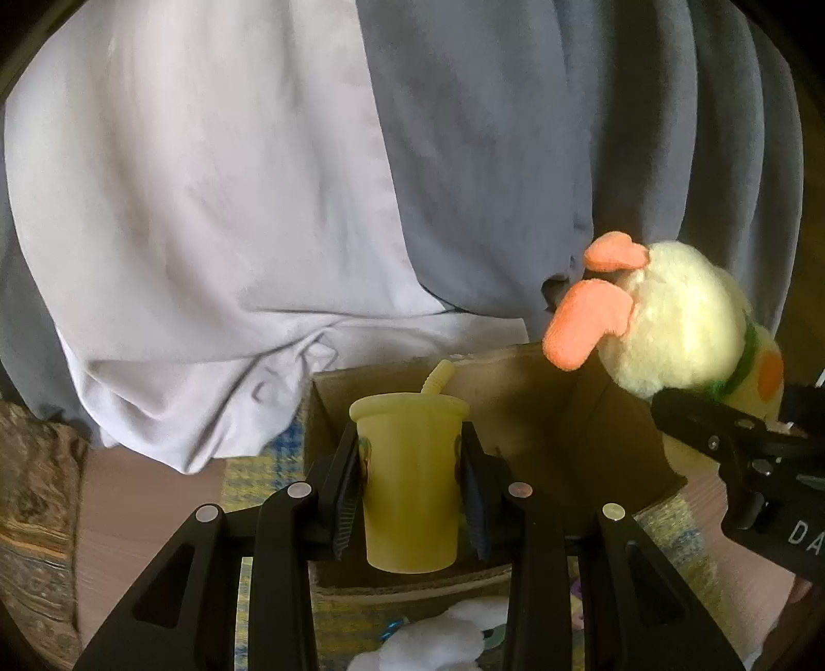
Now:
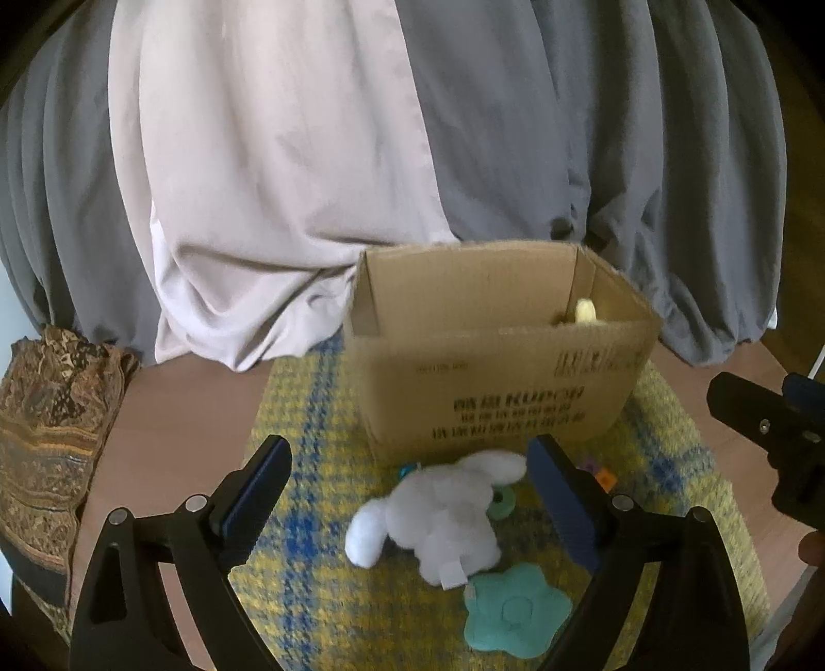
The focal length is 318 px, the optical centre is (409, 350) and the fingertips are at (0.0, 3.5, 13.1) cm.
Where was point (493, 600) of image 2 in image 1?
out of view
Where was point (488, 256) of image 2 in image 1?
[469, 370]
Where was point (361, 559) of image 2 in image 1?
out of view
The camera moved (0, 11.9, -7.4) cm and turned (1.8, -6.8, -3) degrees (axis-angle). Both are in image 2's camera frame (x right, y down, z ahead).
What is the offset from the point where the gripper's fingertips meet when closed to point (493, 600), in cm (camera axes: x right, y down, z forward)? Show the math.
Same point in image 1: out of view, so can't triangulate
Depth by eye ≈ 16.0 cm
Right of the camera ≈ 5.6 cm
Down from the camera ≈ 16.8 cm
Offset = (right, down, depth) - fingertips = (5.6, 16.8, 16.0) - (0.0, 3.5, 13.1) = (5.6, 13.3, 2.9) cm
Would closing now pinch that exact spot? no
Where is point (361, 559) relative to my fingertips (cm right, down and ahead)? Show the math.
Same point in image 1: out of view, so can't triangulate
Depth by eye ≈ 19.6 cm
Right of the camera ≈ -3.6 cm
Down from the camera ≈ 15.4 cm
Offset = (right, down, depth) - fingertips = (-3.6, 15.4, 19.6) - (0.0, 3.5, 13.1) = (-3.6, 11.9, 6.5) cm
Would closing now pinch that exact spot? no
